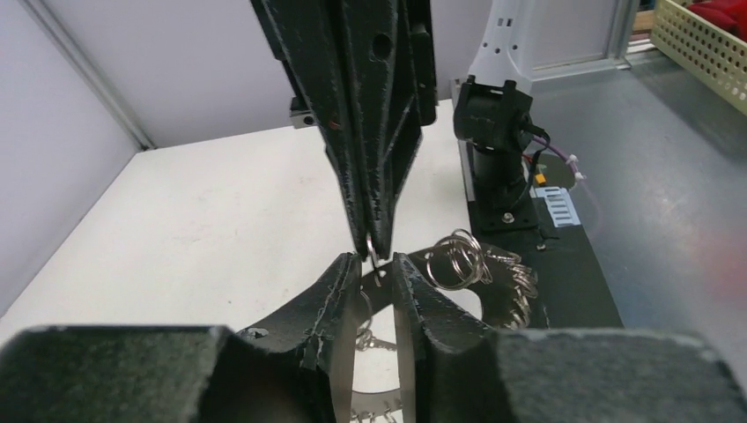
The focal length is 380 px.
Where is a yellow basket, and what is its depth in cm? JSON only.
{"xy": [709, 52], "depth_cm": 54.5}
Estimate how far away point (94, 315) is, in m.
0.50
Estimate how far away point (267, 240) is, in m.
0.53
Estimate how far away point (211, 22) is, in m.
0.67
